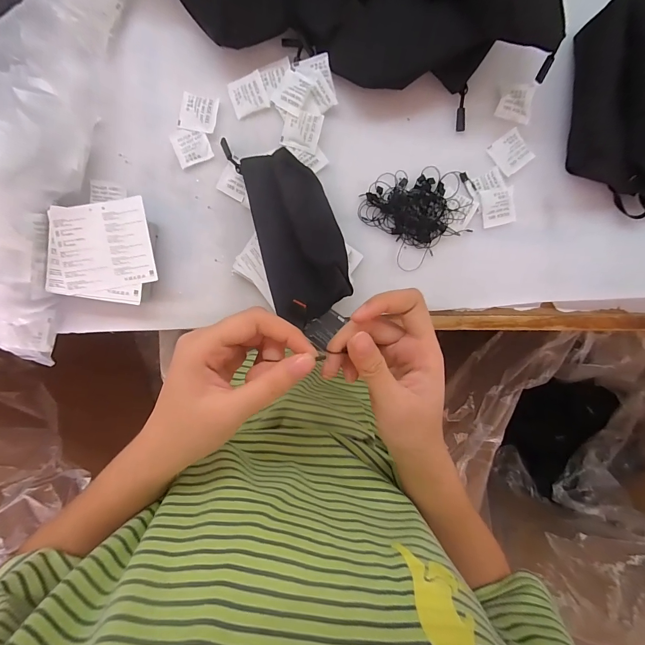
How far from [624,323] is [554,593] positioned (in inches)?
22.27

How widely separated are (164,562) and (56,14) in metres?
0.48

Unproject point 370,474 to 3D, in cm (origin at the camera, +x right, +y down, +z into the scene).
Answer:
(4.2, 13.2, 29.9)

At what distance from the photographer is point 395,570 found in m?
0.22

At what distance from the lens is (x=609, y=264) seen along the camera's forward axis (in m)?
0.40

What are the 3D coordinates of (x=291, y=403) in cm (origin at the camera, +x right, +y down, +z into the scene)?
(-3.0, 7.9, 33.4)

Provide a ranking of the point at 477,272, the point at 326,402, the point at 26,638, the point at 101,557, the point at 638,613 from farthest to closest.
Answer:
the point at 638,613 > the point at 477,272 > the point at 326,402 > the point at 101,557 > the point at 26,638

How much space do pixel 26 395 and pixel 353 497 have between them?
28.68 inches

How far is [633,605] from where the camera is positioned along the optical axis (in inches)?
25.75

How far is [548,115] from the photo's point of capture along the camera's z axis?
380mm

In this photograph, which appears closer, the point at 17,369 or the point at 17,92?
the point at 17,92

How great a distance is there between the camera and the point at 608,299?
0.41 meters

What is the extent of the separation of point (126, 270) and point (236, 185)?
0.15m

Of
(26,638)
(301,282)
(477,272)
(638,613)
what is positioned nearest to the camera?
(26,638)

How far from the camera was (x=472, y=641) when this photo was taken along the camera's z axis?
0.611 feet

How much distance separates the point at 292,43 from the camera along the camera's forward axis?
373mm

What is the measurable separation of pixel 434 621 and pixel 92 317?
429mm

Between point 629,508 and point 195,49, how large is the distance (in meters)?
1.24

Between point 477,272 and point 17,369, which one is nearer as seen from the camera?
point 477,272

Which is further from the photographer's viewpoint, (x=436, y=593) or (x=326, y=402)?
(x=326, y=402)

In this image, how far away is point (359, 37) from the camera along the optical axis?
1.178 ft

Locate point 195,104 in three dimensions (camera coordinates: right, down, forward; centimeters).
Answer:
(-13.9, -23.9, 37.7)

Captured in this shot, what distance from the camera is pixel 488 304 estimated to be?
0.41 meters
